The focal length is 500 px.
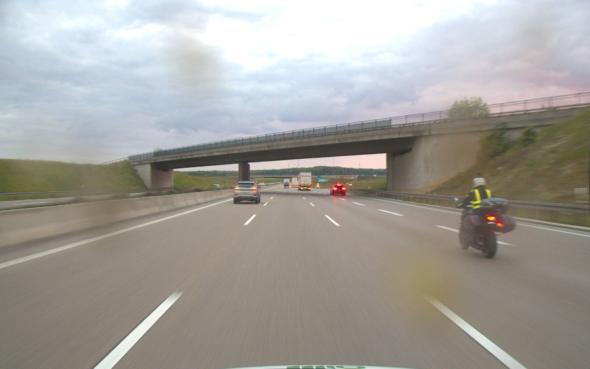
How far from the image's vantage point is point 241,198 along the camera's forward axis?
34436mm

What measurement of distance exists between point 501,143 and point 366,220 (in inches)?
1090

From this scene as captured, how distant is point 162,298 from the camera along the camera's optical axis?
21.0 feet

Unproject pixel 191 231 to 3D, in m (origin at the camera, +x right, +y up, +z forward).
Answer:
(-3.36, -1.47, 15.33)

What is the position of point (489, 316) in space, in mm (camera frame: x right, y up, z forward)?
(2165, -1468, 5675)

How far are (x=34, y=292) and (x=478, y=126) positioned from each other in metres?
45.5

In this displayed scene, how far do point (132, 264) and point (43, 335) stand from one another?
4.18 metres

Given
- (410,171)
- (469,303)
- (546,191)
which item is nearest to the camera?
(469,303)

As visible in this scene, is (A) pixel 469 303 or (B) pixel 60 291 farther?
(B) pixel 60 291

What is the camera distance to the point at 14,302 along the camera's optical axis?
6.12 meters

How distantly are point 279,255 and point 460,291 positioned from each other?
13.8 feet

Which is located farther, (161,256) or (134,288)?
(161,256)

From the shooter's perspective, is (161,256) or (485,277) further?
(161,256)

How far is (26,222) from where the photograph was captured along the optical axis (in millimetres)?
12440

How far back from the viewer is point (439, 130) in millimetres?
50101

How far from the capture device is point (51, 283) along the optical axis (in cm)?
727

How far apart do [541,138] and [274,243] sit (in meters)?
33.8

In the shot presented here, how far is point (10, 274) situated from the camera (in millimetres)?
8057

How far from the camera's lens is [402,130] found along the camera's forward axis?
53.7 m

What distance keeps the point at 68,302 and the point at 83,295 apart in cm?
37

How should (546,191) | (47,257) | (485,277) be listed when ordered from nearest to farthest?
1. (485,277)
2. (47,257)
3. (546,191)

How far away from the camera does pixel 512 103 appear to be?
44.6 metres

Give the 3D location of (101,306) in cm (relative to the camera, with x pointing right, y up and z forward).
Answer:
(-239, -144, 597)
